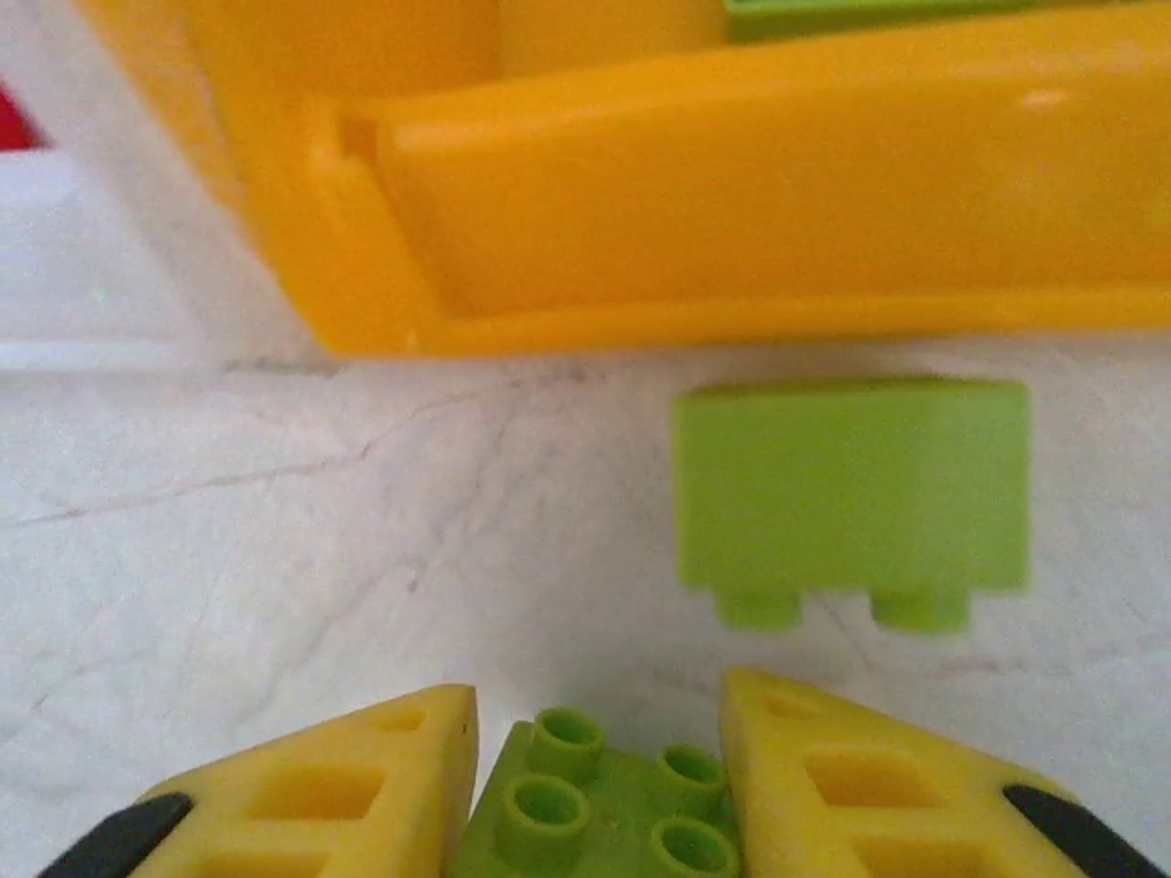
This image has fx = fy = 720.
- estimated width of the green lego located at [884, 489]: 2 centimeters
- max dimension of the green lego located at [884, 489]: 3 centimeters
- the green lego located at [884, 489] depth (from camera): 6 centimeters
